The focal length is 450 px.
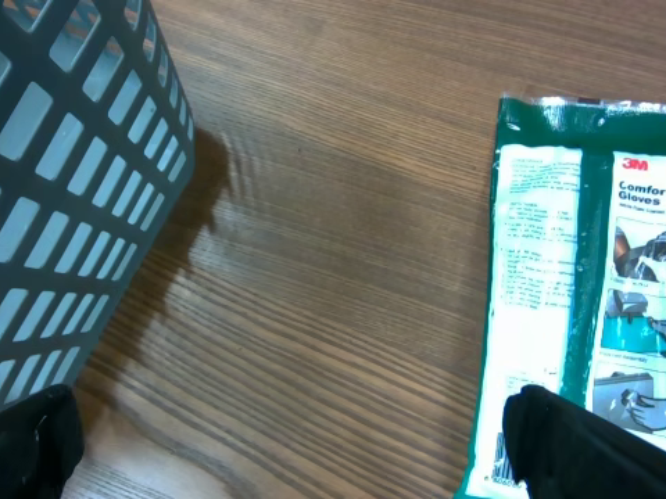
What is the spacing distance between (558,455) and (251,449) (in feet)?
0.845

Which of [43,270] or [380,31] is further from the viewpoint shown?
[380,31]

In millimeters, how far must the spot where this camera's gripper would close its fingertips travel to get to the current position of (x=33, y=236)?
143

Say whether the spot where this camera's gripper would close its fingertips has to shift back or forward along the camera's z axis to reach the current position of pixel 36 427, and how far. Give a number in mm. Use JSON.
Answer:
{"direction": "back", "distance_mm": 19}

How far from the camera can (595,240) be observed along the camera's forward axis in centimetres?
30.6

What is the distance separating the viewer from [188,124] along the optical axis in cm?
28.1

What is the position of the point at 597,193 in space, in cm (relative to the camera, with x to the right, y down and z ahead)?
(17.5, -3.7, 31.2)

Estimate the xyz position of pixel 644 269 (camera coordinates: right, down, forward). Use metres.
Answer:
(0.200, 0.013, 0.303)

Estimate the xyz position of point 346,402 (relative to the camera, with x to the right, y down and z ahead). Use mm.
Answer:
(8, 104, 307)

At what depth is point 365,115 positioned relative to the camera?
0.347m

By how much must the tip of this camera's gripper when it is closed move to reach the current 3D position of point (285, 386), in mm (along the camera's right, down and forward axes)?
(-25, 60, 214)

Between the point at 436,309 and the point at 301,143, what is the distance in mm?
157

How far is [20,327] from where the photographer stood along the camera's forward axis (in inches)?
7.61

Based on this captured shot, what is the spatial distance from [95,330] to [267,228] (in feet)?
0.445

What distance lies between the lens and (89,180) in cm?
19.5

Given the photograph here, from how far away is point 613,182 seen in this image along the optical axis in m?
0.313

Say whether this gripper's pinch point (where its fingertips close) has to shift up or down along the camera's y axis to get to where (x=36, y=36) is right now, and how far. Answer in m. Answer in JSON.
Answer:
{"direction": "up", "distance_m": 0.102}

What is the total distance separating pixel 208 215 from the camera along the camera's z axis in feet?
1.093

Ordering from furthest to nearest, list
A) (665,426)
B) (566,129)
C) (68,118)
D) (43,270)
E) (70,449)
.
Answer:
(566,129), (665,426), (43,270), (68,118), (70,449)

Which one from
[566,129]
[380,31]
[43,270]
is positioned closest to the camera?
[43,270]

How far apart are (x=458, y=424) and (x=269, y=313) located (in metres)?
0.147

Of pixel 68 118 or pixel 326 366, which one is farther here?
pixel 326 366

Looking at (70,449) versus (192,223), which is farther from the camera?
(192,223)

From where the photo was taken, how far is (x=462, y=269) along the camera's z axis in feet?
1.061

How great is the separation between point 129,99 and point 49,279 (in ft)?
0.298

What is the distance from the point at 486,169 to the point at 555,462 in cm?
28.0

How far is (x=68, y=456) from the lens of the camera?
87 millimetres
